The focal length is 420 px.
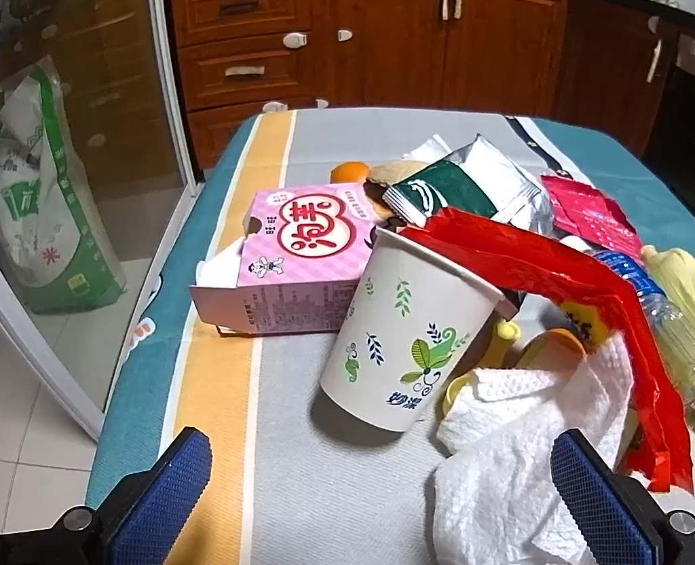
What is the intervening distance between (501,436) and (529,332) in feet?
0.365

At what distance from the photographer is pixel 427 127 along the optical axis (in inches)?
20.21

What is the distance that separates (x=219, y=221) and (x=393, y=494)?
26.8 cm

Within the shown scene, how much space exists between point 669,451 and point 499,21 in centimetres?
131.2

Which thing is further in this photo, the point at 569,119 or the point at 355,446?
the point at 569,119

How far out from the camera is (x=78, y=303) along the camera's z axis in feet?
2.749

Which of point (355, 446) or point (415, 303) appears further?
point (355, 446)

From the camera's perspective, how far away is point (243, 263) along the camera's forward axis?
0.777ft

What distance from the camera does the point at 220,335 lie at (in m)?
0.257

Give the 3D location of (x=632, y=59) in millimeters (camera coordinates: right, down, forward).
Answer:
(713, -603, 782)

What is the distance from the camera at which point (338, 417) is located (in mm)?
213

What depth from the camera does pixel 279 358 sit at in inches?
9.59

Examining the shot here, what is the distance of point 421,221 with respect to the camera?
0.735 ft

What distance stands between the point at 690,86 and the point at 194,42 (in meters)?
1.296

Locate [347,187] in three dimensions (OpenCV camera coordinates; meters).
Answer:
(0.000, -0.070, 0.303)

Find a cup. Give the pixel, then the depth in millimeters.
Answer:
(410,332), 168 millimeters

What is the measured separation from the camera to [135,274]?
1020 mm

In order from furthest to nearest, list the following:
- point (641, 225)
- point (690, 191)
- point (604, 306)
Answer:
point (690, 191)
point (641, 225)
point (604, 306)
